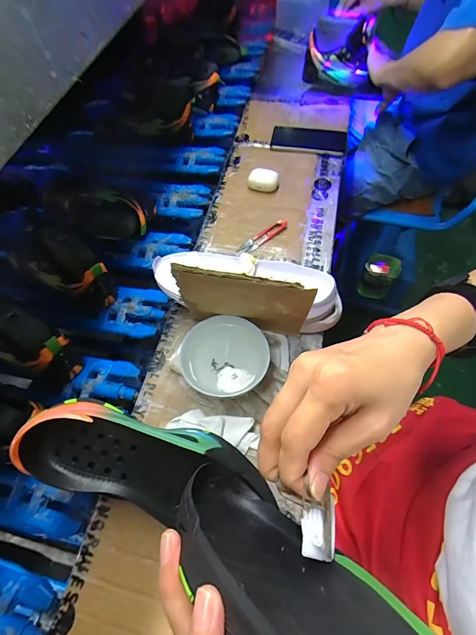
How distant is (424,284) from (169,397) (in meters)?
1.273

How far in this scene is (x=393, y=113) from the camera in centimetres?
84.6

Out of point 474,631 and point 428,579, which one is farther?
point 428,579

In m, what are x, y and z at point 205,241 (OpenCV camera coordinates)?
(-0.059, -0.137, 0.593)

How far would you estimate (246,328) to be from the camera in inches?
17.17

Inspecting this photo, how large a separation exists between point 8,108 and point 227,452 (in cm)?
33.5

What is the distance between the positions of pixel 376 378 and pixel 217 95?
945 mm

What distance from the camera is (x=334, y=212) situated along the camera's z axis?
1.995 feet

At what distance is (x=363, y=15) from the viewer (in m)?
0.714

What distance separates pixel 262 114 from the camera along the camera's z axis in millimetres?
774

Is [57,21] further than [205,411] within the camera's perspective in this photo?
No

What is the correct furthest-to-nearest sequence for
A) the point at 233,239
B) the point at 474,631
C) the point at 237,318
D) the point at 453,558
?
1. the point at 233,239
2. the point at 237,318
3. the point at 453,558
4. the point at 474,631

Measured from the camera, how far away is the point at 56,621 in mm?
339

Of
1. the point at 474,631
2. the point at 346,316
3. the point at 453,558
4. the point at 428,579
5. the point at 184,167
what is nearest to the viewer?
the point at 474,631

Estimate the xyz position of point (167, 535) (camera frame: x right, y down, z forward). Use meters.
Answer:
(-0.040, 0.122, 0.185)

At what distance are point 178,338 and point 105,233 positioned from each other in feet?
0.871

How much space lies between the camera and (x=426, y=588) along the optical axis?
11.76 inches

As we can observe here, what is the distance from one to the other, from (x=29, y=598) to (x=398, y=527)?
431 mm

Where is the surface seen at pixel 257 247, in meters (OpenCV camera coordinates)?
(0.034, -0.122, 0.578)

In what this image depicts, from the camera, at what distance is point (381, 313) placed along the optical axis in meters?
1.254

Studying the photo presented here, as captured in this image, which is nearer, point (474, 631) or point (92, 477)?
point (474, 631)

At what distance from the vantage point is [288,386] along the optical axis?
0.696 feet

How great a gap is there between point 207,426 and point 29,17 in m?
0.409
